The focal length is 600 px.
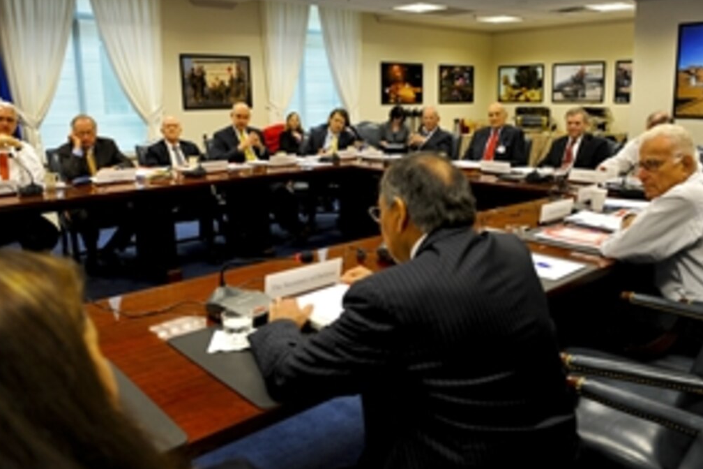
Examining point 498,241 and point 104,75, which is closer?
point 498,241

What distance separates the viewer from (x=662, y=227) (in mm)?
2223

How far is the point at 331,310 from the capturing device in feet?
5.38

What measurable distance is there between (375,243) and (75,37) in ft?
18.4

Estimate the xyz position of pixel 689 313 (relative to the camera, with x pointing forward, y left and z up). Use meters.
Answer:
(1.99, -1.12, -0.26)

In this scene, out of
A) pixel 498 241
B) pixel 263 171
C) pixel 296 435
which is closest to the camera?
pixel 498 241

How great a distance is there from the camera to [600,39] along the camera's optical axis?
9940mm

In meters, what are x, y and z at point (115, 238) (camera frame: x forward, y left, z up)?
(4.80, 1.89, -0.03)

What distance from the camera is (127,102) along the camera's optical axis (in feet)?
23.1

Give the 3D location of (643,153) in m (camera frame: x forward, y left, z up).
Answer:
(2.43, -1.17, 0.33)

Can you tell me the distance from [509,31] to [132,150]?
720cm

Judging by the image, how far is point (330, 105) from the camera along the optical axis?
9018mm

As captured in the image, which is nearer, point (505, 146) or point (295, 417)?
point (295, 417)

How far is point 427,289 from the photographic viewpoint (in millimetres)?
1146

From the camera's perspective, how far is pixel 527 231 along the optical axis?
269 cm

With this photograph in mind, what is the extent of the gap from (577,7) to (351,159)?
473cm

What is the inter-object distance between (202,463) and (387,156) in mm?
3959

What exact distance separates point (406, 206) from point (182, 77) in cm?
654

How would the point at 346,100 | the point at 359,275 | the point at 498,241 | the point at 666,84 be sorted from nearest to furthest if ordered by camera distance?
the point at 498,241 → the point at 359,275 → the point at 666,84 → the point at 346,100

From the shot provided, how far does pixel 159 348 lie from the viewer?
1501mm

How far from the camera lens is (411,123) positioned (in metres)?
9.62

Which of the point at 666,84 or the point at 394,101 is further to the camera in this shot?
the point at 394,101

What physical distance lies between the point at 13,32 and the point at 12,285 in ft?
21.3
